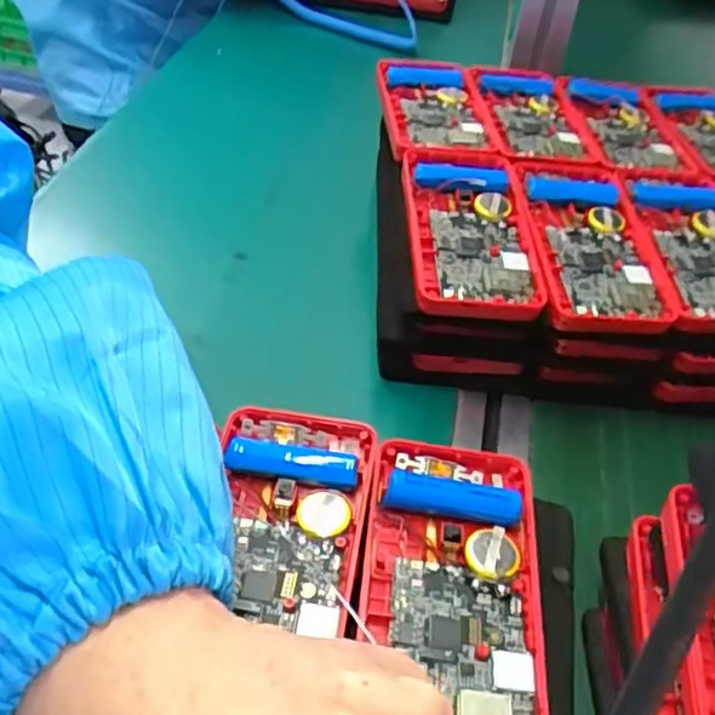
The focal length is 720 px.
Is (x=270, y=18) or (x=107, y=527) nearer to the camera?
(x=107, y=527)

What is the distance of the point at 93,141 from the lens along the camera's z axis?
1.006 meters

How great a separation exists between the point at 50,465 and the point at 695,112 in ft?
1.512

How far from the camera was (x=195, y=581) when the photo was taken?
0.584ft

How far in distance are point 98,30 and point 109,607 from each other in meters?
0.914

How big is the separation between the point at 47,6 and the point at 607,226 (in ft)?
2.717

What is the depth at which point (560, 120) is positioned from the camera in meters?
0.467

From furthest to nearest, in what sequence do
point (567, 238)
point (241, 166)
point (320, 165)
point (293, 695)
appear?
point (241, 166)
point (320, 165)
point (567, 238)
point (293, 695)

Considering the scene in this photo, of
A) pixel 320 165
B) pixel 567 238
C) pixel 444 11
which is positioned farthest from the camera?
pixel 320 165

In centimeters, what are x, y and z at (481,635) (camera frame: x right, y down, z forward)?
(4.2, 9.3, 24.3)

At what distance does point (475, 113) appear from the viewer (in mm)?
456

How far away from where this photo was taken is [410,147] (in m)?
0.412

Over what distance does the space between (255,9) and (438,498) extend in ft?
2.229

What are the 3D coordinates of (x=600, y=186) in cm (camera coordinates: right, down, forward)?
(13.4, -9.4, 39.8)

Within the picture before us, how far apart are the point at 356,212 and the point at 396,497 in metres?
0.682

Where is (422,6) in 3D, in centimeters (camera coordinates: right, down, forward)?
(6.8, -37.0, 76.4)

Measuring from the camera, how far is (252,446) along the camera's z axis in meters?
0.281

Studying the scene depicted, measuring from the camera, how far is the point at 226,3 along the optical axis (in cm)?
77.2

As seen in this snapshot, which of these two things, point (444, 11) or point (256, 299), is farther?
point (256, 299)

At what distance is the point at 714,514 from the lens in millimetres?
238

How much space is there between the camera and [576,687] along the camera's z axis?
275 millimetres

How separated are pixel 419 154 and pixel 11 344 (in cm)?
28.5
